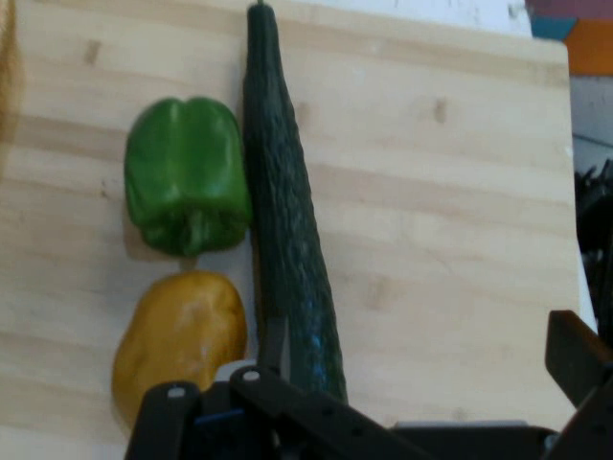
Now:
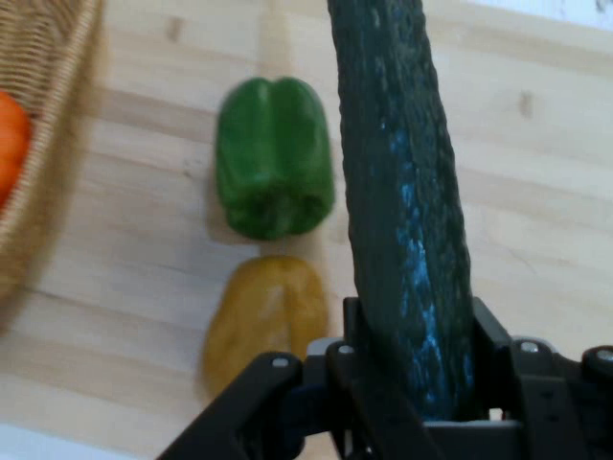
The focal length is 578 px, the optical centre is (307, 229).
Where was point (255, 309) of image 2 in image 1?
[165, 325]
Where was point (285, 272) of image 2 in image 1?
[199, 287]
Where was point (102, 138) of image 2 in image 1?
[16, 164]
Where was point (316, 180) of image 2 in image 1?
[226, 193]
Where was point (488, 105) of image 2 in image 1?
[403, 113]
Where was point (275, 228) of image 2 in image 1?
[190, 244]
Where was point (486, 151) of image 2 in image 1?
[402, 158]
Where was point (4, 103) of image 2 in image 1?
out of view
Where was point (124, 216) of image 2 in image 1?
[40, 241]
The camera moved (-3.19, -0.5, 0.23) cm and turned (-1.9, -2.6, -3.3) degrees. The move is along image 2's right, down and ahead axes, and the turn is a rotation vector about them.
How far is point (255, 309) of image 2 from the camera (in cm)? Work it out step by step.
Match in image 1: (165, 325)
Lens distortion: small
With the camera's turn undone = (165, 325) rotated by (1.9, 2.6, 3.3) degrees = (188, 297)
Shift in x = 188 − 255 = -67 px
Pixels from centre = 188 − 307 = -119 px
Depth = (focal length × move right − pixels from centre × move ahead) / shift = (578 × (-3.19) − (-119) × 0.23) / (-67) = (-1843.82 − (-27.37)) / (-67) = -1816.45 / (-67) = 27.1 cm
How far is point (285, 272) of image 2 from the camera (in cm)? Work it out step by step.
Match in image 1: (199, 287)
Lens distortion: small
With the camera's turn undone = (199, 287) rotated by (1.9, 2.6, 3.3) degrees = (224, 262)
Shift in x = 224 − 285 = -61 px
Pixels from centre = 224 − 307 = -83 px
Depth = (focal length × move right − pixels from centre × move ahead) / shift = (578 × (-3.19) − (-83) × 0.23) / (-61) = (-1843.82 − (-19.09)) / (-61) = -1824.73 / (-61) = 29.9 cm
